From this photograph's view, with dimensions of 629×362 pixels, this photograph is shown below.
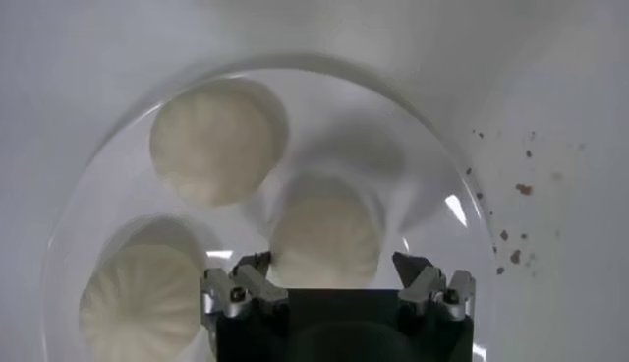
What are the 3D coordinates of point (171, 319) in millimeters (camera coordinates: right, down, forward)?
(-97, 91, 212)

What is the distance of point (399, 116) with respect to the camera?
23.1cm

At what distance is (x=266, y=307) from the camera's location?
0.15 meters

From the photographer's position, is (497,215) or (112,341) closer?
(112,341)

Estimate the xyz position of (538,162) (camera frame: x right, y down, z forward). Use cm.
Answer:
(18.1, -1.6, 26.3)

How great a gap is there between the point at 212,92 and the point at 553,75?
271 millimetres

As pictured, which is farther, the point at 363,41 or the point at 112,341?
the point at 363,41

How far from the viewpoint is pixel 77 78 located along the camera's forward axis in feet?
0.77

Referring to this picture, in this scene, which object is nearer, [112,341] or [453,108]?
[112,341]

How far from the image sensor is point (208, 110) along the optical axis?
0.22 metres

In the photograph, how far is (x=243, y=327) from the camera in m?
0.14

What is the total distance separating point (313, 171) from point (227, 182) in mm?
63

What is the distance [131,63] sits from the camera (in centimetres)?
23.6

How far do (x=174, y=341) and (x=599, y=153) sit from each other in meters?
0.36

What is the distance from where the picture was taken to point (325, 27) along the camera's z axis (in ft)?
0.81

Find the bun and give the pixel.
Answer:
(324,231)

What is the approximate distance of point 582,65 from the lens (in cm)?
26.4

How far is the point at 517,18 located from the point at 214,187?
27.4 cm
